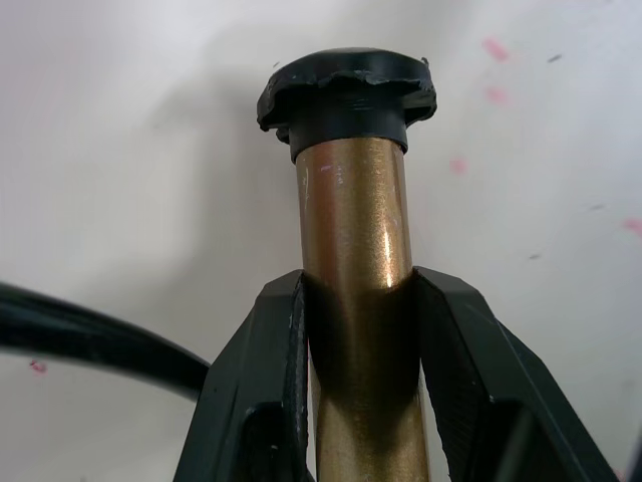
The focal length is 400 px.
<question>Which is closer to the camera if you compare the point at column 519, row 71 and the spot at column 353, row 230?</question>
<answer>the spot at column 353, row 230</answer>
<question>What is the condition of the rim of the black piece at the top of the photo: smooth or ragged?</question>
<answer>Ragged</answer>
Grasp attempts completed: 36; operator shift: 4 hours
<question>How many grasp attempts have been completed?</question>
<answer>A total of 36 grasp attempts have been completed.</answer>
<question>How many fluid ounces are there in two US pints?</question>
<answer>There are 32 US fluid ounces in two US pints.</answer>
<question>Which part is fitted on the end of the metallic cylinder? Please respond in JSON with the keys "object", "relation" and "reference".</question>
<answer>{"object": "black cap", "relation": "on", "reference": "end of the metallic cylinder"}</answer>
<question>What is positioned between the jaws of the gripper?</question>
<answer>A brass-coloured cylinder</answer>
